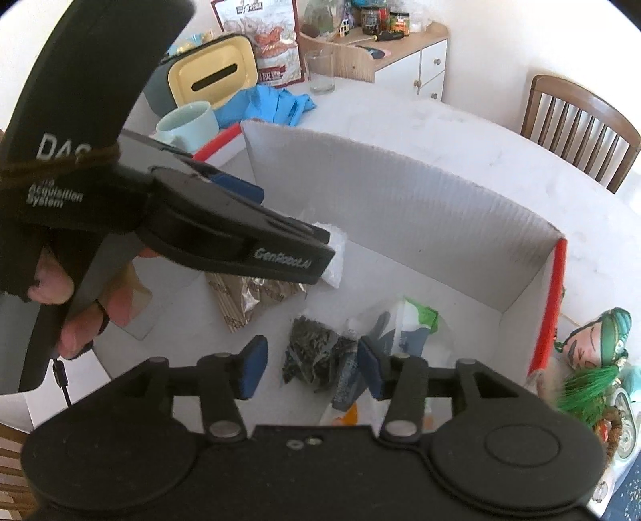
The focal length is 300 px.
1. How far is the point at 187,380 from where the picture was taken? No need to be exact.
79 mm
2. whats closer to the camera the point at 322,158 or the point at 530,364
The point at 530,364
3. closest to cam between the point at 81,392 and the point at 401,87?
The point at 81,392
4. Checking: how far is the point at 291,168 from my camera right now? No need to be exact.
255 mm
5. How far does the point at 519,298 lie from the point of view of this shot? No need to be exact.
192 mm
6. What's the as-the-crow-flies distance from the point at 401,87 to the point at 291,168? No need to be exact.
584 mm
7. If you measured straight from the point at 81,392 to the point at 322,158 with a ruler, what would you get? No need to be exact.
329 mm
